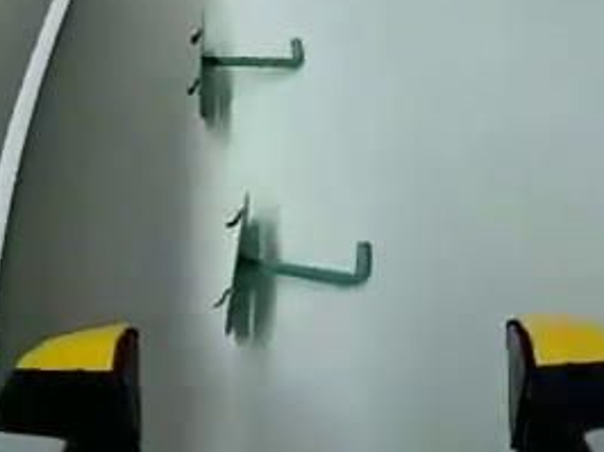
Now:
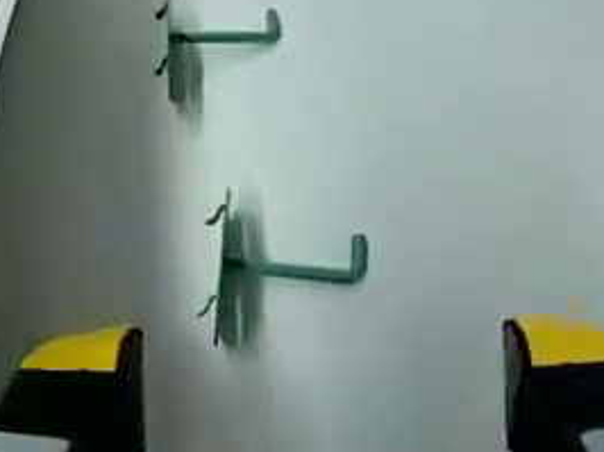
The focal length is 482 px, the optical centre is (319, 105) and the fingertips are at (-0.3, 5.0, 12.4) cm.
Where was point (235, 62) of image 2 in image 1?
[261, 84]
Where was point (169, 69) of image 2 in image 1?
[200, 89]
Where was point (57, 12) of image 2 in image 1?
[98, 39]
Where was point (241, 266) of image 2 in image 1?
[255, 265]
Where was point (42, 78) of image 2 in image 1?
[82, 97]
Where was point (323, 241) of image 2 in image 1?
[336, 249]
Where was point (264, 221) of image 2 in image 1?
[280, 226]
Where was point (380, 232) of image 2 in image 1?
[387, 241]
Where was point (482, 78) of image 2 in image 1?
[491, 102]
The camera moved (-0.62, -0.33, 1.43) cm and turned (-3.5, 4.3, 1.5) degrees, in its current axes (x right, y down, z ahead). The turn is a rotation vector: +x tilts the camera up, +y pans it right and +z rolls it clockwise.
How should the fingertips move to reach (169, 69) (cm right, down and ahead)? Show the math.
Match in image 1: (200, 89)
Lens distortion: small
With the camera's turn undone = (200, 89) rotated by (3.5, -4.3, -1.5) degrees = (160, 62)
Shift in x = 160 - 169 = -9 px, too small to triangulate
Depth ≈ 16.4 cm
Right of the camera ≈ -5.3 cm
Down from the camera ≈ -1.3 cm
From the fingertips = (right, down, depth) - fingertips = (-5.3, -1.3, 16.4) - (-0.3, 5.0, 12.4) = (-5.0, -6.3, 4.0) cm
Between the fingers? no
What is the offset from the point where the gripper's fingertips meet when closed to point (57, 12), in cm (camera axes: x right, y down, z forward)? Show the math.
Match in image 1: (98, 39)
Lens distortion: too large to triangulate
Depth ≈ 19.3 cm
Right of the camera ≈ -11.9 cm
Down from the camera ≈ -4.2 cm
From the fingertips = (right, down, depth) - fingertips = (-11.9, -4.2, 19.3) - (-0.3, 5.0, 12.4) = (-11.6, -9.2, 6.9) cm
Between the fingers? no
